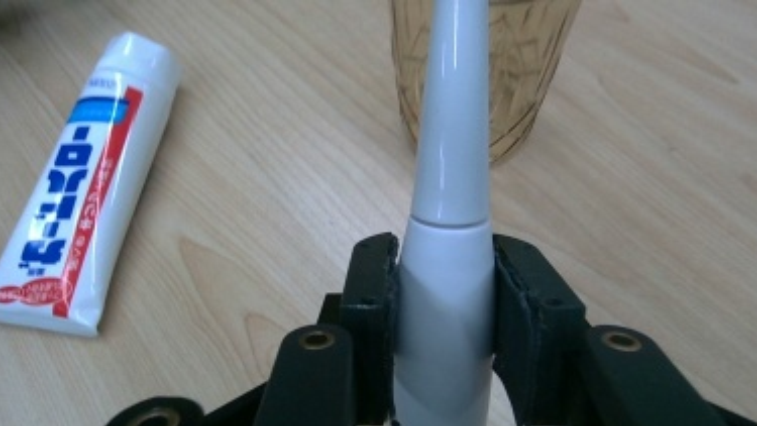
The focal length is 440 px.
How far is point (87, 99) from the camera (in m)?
0.215
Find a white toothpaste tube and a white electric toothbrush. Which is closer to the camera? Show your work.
White toothpaste tube: at (69, 233), depth: about 19.8 cm
White electric toothbrush: at (445, 233), depth: about 8.6 cm
Depths: 8.6 < 19.8
Answer: white electric toothbrush
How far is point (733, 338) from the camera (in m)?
0.187
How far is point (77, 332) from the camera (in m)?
0.199
